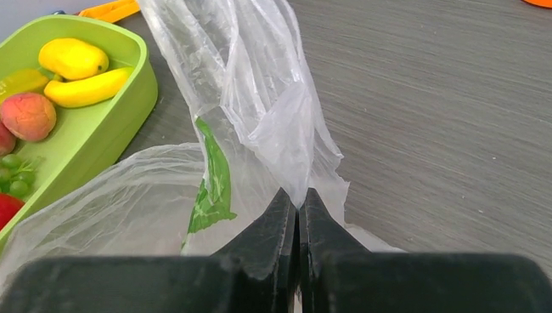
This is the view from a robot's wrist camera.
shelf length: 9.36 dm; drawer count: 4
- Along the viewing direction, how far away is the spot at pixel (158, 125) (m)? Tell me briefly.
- Its depth is about 0.525 meters.
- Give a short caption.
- Gripper holding up a clear plastic bag
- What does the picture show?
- A black gripper pinches a translucent plastic bag above a grey wood-grain surface, with a green container of colorful fruit at the left.
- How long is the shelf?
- 9.36 dm
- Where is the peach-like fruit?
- It is in the green container, next to the yellow fruits.
